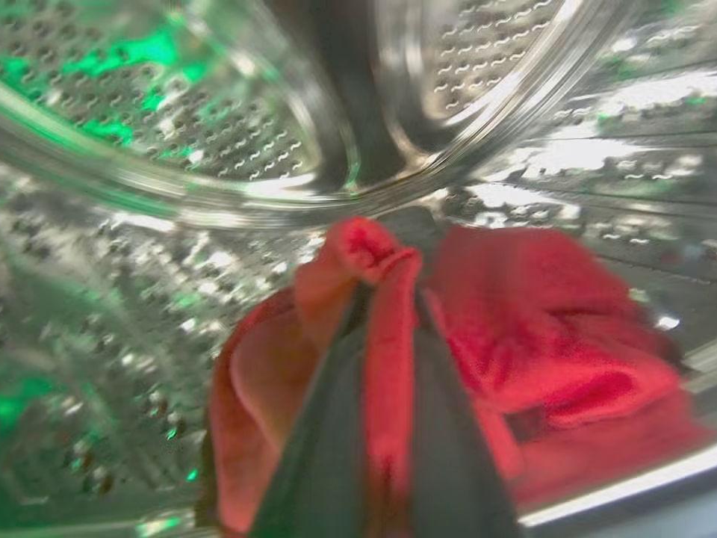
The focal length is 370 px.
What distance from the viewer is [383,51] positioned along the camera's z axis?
0.953ft

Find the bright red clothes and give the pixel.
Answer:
(548, 328)

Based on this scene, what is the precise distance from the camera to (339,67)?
0.300 meters

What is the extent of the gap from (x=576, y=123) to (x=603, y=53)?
60 millimetres

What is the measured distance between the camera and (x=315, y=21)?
0.273 m

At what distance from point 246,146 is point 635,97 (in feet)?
1.135

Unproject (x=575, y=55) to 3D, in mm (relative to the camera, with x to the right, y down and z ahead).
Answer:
(188, -186, 295)

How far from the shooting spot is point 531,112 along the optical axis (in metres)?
0.329

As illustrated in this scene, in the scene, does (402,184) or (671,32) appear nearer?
(671,32)

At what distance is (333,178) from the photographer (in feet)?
1.273

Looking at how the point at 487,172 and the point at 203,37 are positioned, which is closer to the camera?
the point at 203,37

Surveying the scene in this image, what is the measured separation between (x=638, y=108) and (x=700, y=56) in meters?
0.052

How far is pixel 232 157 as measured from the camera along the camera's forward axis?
1.189 ft

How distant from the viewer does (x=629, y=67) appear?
0.908 ft

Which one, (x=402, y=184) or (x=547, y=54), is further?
(x=402, y=184)

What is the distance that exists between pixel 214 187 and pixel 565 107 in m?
0.340

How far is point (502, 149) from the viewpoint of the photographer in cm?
34.9

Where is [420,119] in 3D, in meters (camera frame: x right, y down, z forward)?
(0.057, -0.140, 0.339)
